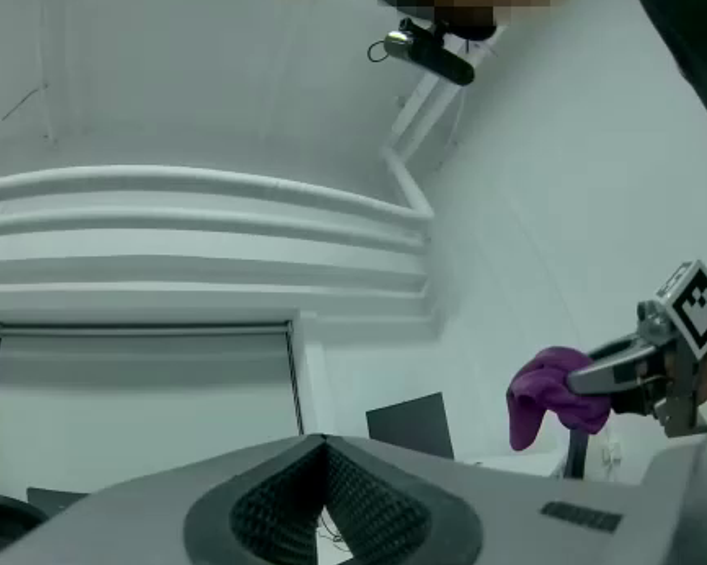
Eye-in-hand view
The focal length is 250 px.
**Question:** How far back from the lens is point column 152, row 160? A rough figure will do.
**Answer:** 1.3 metres

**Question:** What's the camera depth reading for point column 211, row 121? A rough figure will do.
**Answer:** 1.6 metres

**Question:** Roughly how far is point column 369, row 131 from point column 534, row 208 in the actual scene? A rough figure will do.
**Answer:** 1.5 metres

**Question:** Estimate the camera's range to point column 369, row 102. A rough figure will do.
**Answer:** 1.9 metres

